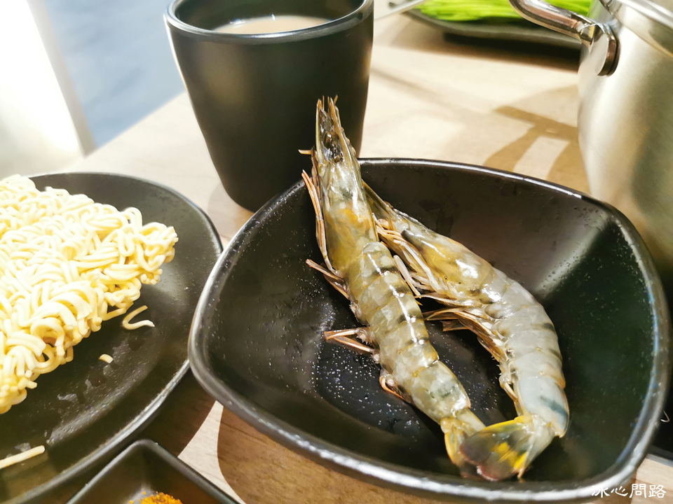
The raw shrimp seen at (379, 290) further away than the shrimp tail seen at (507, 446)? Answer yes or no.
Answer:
yes
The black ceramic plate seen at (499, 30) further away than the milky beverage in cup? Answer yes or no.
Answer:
yes
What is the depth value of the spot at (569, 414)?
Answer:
approximately 168 mm
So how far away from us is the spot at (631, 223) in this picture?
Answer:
approximately 174 mm
